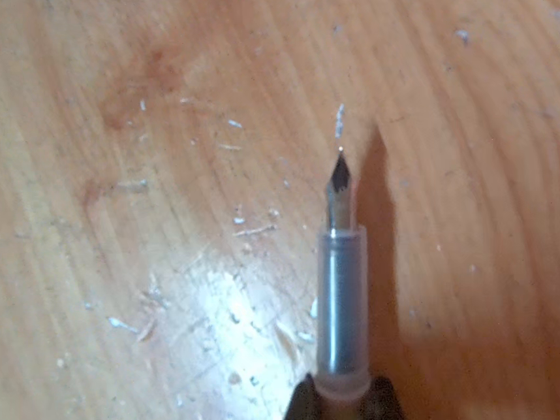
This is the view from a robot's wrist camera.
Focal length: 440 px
The real-world width of the pen at pixel (342, 289) is close to 0.010 m.
